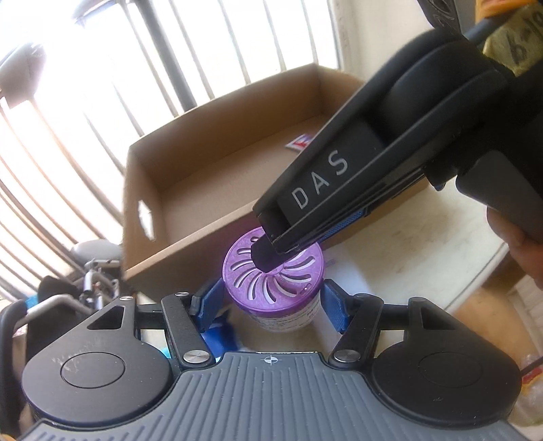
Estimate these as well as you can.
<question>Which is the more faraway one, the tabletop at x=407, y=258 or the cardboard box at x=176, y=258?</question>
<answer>The tabletop.</answer>
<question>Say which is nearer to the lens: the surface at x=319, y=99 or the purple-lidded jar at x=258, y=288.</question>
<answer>The purple-lidded jar at x=258, y=288.</answer>
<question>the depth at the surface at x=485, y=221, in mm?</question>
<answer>240 millimetres.</answer>
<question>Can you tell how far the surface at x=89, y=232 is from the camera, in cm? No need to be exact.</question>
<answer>79 centimetres.</answer>
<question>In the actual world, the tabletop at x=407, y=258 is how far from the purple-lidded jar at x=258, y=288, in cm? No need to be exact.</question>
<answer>20 centimetres.</answer>
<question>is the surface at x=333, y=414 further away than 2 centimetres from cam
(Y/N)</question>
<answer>Y.</answer>
